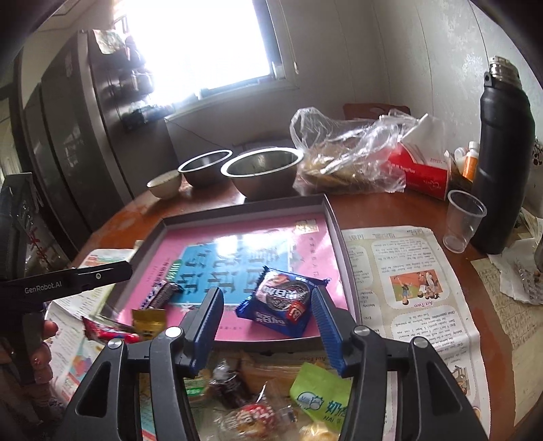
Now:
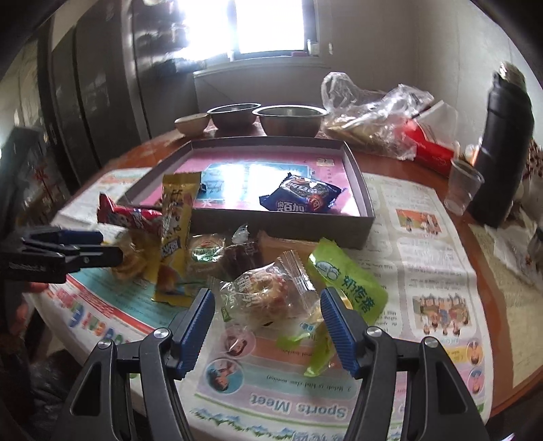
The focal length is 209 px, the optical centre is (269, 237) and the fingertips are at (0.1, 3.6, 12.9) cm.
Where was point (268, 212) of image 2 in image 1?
[246, 342]
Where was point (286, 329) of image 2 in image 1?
out of view
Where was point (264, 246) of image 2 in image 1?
[247, 374]
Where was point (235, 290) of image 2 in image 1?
[224, 427]
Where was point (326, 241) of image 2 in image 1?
[309, 366]
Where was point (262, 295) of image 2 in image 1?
[248, 434]
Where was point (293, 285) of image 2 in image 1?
[277, 418]
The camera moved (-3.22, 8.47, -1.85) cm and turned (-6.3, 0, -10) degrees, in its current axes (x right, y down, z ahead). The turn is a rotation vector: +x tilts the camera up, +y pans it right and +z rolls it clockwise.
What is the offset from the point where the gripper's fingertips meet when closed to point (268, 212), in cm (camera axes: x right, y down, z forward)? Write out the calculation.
Match in image 1: (246, 342)
Lens distortion: too large to triangulate
Estimated depth ≈ 18.0 cm
Right of the camera = (x - centre x) × depth / focal length = (268 - 269) × 18.0 / 209 = -0.1 cm
Down from the camera = (y - centre y) × depth / focal length = (212 - 237) × 18.0 / 209 = -2.2 cm
Offset = (right, down, depth) - fingertips = (-0.1, -2.2, 18.0) - (0.1, 3.6, 12.9) = (-0.2, -5.8, 5.1) cm
Between the fingers? no
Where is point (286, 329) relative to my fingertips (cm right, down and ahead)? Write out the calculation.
Match in image 1: out of view, so can't triangulate
Estimated depth ≈ 12.6 cm
Right of the camera ≈ 1.1 cm
Down from the camera ≈ 6.0 cm
Offset = (right, down, depth) - fingertips = (1.1, 6.0, 12.6) - (0.1, 3.6, 12.9) = (1.0, 2.4, -0.3) cm
Between the fingers? no
